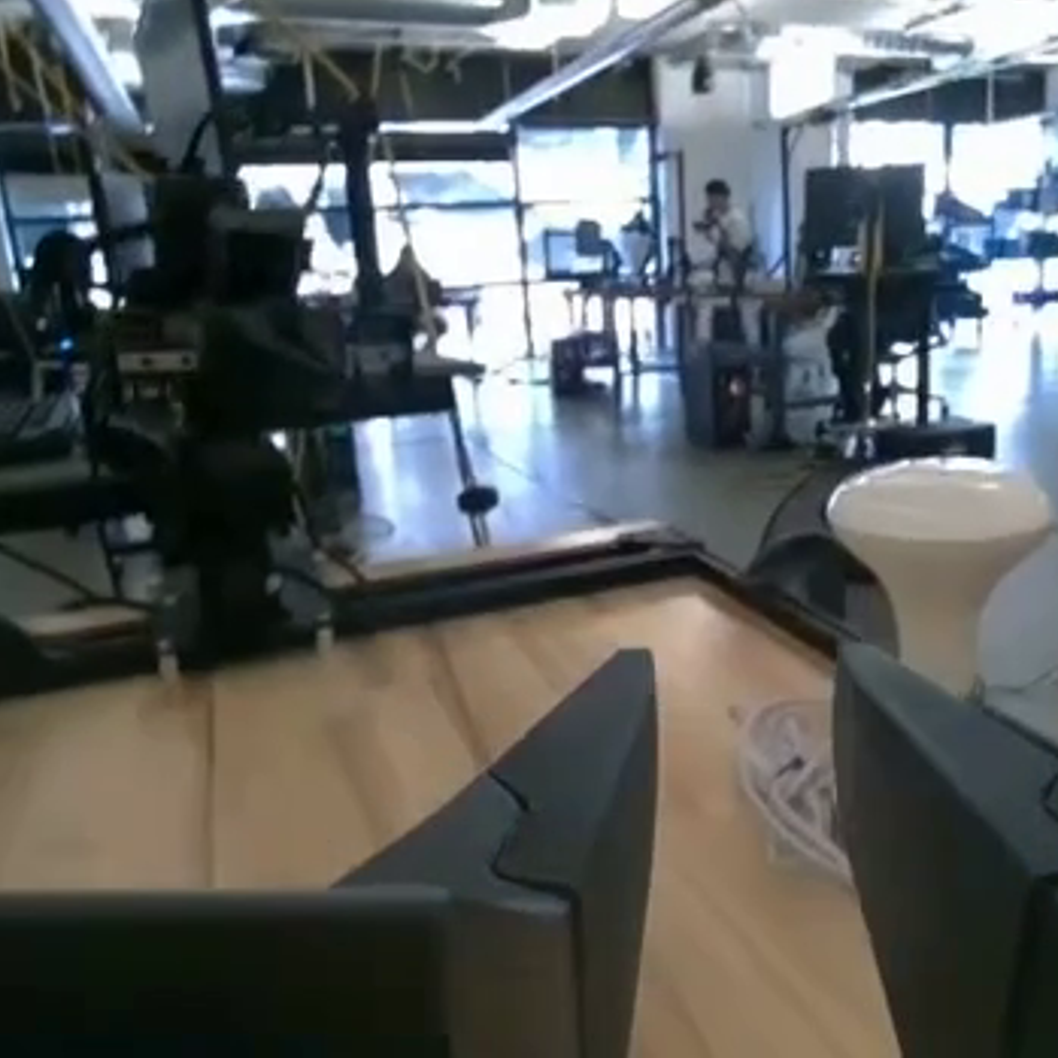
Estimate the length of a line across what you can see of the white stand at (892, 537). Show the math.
Physical span ≈ 7.4 cm
Endpoints: (829, 507), (993, 586)
Apparent span = √((993 − 829)² + (586 − 507)²) = 182 px
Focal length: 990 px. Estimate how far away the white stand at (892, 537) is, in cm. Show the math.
Depth = focal length × physical span / apparent span = 990 × 7.4 / 182 = 40.3 cm
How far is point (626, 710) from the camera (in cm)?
8.5
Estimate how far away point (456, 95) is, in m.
5.288
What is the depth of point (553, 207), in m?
5.352
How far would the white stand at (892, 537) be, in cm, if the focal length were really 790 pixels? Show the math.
Depth = focal length × physical span / apparent span = 790 × 7.4 / 182 = 32.1 cm
